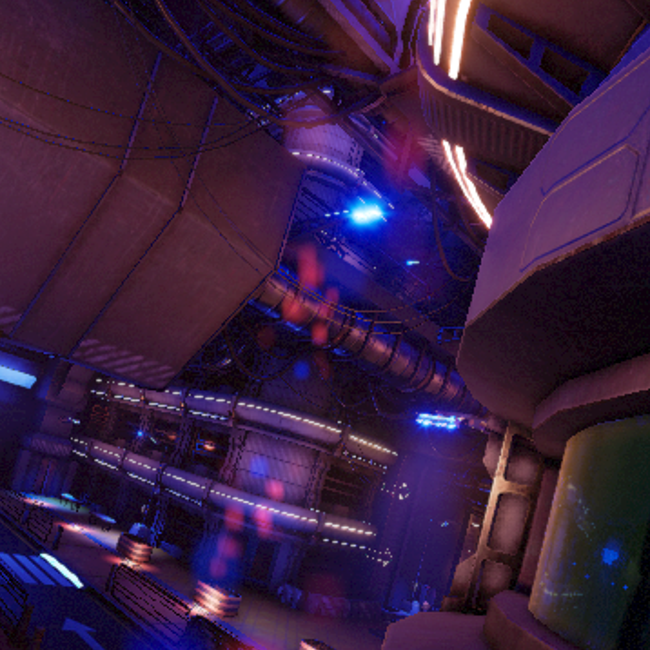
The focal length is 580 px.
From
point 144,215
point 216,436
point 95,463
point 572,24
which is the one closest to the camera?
point 572,24

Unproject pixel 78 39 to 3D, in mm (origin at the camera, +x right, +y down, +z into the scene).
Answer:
(-4549, -5098, 11223)

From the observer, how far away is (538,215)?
2.42 m

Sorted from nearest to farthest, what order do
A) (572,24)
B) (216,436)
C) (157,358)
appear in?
(572,24)
(157,358)
(216,436)

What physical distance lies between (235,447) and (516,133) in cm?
2785

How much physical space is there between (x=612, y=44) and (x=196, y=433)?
32276 millimetres

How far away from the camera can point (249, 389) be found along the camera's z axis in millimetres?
30713

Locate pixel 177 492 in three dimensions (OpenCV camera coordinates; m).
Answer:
(-8.38, 9.54, 31.04)

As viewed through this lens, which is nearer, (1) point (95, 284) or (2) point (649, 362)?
(2) point (649, 362)

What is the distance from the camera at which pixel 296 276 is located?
1787cm

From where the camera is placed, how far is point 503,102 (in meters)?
3.86

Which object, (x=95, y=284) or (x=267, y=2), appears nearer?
(x=267, y=2)

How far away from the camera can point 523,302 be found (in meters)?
2.50

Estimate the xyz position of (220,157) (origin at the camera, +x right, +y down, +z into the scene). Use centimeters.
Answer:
(-237, -358, 1342)

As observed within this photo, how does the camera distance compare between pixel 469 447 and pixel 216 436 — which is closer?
pixel 469 447

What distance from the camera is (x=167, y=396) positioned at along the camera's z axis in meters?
34.5

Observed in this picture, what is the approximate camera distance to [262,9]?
38.6ft

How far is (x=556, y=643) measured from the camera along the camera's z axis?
2279mm

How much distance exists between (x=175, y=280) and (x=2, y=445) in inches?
1329

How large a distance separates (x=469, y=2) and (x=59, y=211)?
408 inches

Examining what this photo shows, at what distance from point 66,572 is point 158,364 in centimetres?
1201

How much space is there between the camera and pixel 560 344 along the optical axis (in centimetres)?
264

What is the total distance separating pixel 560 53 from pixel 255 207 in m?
11.2
